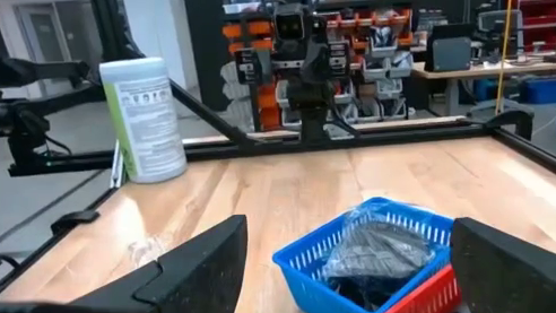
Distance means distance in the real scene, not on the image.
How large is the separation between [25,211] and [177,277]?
306.9 cm

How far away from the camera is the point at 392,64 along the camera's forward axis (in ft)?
7.22

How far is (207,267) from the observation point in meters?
0.08

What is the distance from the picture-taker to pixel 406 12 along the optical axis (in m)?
2.16

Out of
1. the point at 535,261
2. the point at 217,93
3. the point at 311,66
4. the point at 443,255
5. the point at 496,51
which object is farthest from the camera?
the point at 217,93

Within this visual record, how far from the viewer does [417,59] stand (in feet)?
7.85

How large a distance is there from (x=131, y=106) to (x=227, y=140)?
23.2 cm

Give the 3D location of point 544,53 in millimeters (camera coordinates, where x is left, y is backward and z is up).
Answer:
(-1852, -2395, 719)

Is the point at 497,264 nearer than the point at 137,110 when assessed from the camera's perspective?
Yes

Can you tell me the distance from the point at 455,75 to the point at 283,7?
1.84m

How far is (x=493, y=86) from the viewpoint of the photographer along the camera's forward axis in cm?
341.6

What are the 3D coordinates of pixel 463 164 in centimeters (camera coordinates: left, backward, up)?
(-32.3, -60.8, -1.3)

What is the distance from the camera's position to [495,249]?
0.254 feet

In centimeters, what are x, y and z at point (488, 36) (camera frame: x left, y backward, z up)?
(-148.3, -246.3, 84.5)

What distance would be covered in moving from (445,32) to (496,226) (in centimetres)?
196.3

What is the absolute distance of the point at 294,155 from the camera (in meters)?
0.75

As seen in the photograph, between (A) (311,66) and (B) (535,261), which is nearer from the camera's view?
(B) (535,261)

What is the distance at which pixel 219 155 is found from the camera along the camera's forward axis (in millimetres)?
778

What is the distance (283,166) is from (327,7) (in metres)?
1.77

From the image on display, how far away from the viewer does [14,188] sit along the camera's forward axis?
10.092 ft

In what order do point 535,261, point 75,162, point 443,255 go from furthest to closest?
1. point 75,162
2. point 443,255
3. point 535,261

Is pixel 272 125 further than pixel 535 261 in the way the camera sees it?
Yes

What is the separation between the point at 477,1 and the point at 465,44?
249.6 cm
